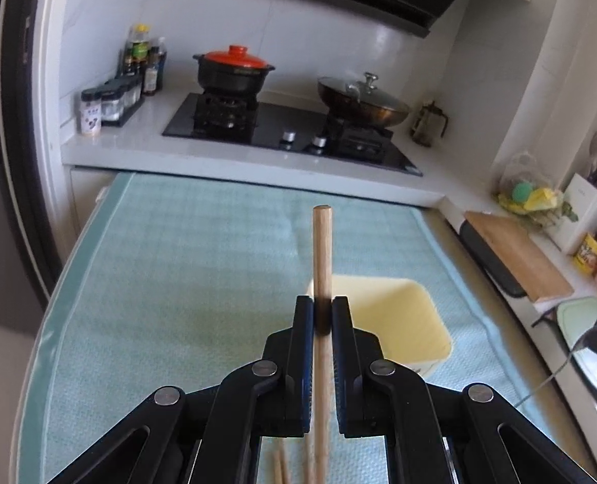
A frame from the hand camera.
Between the spot at pixel (550, 372) and the cream utensil holder at (404, 322), what's the distance? Report lengths in centimeters. Answer in a sentence.
A straight line from the spot at pixel (550, 372) to the cream utensil holder at (404, 322) would be 41.5 centimeters long.
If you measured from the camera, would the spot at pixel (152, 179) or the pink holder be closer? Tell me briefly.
I can't see the pink holder here.
how far away is the spot at pixel (496, 62) from the camera in this shot
Report lengths in centimeters. Answer in a sentence.
The camera depth at the spot at pixel (496, 62) is 84.1 centimeters.
